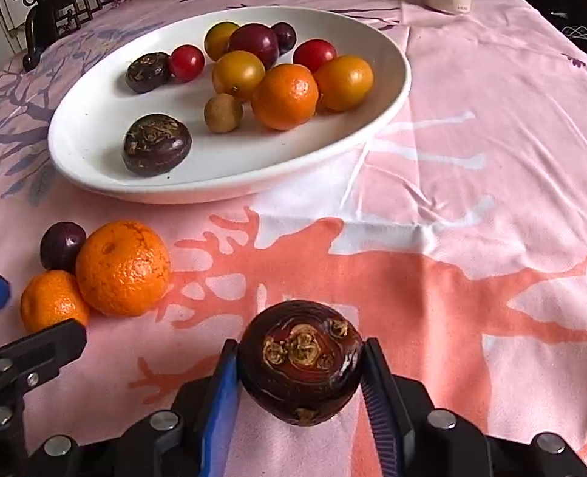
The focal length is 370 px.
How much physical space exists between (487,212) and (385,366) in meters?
0.123

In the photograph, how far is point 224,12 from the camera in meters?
0.309

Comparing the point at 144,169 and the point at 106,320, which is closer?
the point at 106,320

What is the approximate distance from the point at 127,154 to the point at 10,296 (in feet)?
0.357

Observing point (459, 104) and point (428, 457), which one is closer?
point (428, 457)

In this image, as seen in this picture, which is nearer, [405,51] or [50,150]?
[50,150]

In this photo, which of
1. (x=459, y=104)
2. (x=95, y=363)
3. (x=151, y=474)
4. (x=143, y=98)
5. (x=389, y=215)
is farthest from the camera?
(x=143, y=98)

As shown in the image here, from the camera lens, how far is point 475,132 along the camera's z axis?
0.218 m

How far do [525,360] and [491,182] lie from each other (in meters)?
0.105

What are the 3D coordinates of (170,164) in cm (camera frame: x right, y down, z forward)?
(-7.0, -4.2, 20.2)

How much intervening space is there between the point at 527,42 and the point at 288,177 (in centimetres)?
34.9

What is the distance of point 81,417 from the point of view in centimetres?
13.1

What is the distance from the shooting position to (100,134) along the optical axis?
24.0 cm

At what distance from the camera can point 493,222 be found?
17.4 cm

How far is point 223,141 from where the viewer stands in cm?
22.2

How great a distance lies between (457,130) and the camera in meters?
0.220

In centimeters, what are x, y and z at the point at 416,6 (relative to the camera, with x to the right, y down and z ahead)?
(15.0, -29.1, 38.4)

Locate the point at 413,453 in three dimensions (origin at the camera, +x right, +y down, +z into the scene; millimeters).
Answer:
(25, 45, 66)

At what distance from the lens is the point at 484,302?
0.473ft

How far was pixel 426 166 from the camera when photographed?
0.202 meters

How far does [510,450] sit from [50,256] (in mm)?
201

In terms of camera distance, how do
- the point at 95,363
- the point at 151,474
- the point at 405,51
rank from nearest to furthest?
the point at 151,474 → the point at 95,363 → the point at 405,51

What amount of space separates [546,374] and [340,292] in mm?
98
